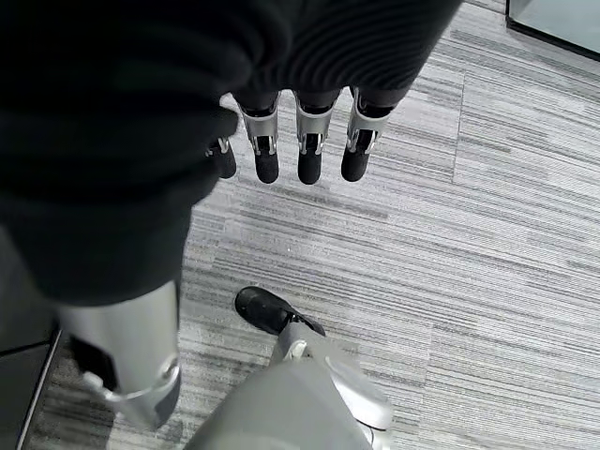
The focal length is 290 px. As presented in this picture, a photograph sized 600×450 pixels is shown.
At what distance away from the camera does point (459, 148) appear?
669 mm

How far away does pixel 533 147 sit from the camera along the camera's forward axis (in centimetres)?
68.5

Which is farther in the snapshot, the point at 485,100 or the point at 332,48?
the point at 485,100

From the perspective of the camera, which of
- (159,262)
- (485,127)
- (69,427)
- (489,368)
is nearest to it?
(159,262)

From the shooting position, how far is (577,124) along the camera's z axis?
0.708m

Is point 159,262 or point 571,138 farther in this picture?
point 571,138

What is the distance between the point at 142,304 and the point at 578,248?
0.895 m

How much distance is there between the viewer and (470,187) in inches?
25.73

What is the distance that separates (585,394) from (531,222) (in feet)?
1.197

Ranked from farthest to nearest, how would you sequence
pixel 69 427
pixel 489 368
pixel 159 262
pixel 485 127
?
pixel 485 127 → pixel 489 368 → pixel 69 427 → pixel 159 262

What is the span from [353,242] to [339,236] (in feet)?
0.102

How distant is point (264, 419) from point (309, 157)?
0.478ft

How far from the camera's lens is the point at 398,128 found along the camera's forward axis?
2.188ft

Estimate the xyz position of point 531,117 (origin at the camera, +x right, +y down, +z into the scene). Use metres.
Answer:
(0.584, -0.289, 0.699)

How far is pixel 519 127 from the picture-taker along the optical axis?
69.2 cm

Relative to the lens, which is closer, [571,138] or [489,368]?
[489,368]

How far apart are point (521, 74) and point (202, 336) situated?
3.131 feet

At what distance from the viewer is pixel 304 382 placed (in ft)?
0.615

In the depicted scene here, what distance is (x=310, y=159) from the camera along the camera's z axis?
0.188 meters

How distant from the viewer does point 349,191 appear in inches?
24.73

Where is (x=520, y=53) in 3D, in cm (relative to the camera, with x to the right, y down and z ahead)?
(59.0, -46.5, 73.4)

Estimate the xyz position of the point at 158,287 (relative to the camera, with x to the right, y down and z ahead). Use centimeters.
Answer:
(-2.7, 1.0, 6.3)

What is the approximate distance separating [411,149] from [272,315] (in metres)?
0.471
